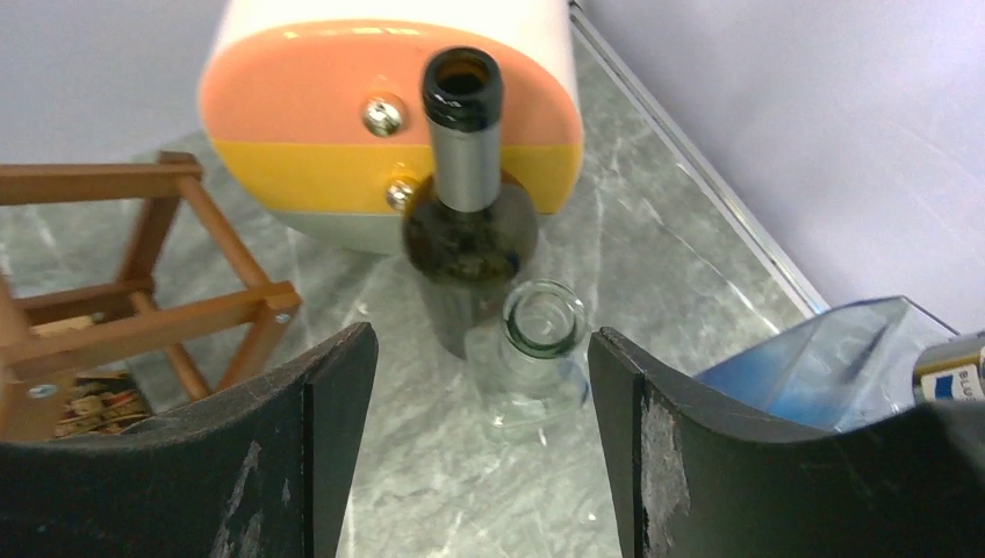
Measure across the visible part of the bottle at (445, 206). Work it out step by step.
True span ≈ 6.0 cm
Edges: (404, 217), (520, 187)
Apparent span = √((520 - 404)² + (217 - 187)²) = 120 px
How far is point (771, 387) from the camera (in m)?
0.18
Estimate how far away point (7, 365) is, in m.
0.18
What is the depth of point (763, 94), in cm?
44.9
